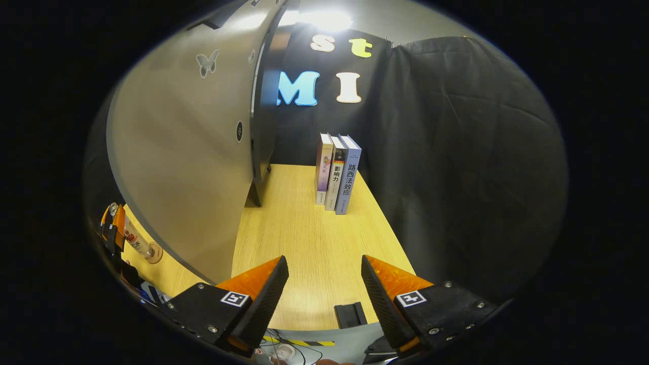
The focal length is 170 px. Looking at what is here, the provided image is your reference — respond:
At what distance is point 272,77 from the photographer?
0.38 meters

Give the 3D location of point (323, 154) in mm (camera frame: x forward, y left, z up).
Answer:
(434, 4, 99)

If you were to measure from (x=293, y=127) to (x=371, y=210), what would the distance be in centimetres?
63.1

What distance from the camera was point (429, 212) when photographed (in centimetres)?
73.2

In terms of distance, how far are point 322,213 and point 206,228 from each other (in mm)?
383

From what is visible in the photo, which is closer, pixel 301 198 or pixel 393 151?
pixel 301 198

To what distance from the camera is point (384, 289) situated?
0.08 metres

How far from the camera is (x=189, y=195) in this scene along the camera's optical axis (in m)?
0.12

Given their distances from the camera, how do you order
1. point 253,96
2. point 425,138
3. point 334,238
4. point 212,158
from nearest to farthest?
1. point 212,158
2. point 253,96
3. point 334,238
4. point 425,138

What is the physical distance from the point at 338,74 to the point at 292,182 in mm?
829

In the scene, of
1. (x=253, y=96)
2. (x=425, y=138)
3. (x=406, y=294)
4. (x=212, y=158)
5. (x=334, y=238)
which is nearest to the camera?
(x=406, y=294)

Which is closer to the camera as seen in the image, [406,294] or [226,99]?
[406,294]

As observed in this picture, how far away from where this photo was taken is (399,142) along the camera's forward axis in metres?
0.86

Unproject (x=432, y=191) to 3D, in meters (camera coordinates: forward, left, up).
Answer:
(0.719, -0.561, -0.033)

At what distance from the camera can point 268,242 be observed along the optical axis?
381 millimetres

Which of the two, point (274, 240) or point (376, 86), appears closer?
point (274, 240)

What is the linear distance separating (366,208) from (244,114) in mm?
496

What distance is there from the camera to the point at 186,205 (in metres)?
0.12

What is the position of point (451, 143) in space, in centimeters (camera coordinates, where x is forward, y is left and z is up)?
(59.1, -62.0, 24.1)

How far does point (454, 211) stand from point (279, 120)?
1050 mm

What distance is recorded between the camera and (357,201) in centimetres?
58.7

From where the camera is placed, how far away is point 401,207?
2.890ft

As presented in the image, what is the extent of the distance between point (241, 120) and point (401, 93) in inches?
39.25
